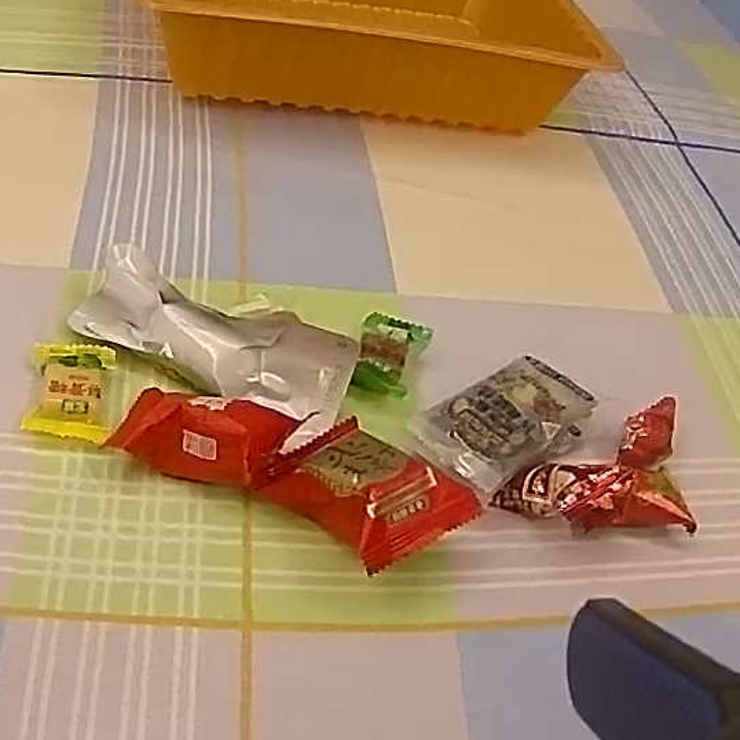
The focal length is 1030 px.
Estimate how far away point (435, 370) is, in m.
0.43
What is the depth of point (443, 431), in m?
0.38
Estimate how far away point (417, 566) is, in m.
0.35
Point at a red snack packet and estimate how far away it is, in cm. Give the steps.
Location: (348, 483)
Edge pixels: (300, 449), (435, 540)
Size in the image = √((435 − 300)² + (540 − 449)²) = 163 px
Physical size ≈ 5.7 cm
Depth = focal length × physical size ÷ size in the image = 1030 × 5.7 ÷ 163 = 36.0 cm
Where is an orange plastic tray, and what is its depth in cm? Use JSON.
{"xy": [303, 41], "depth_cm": 51.5}
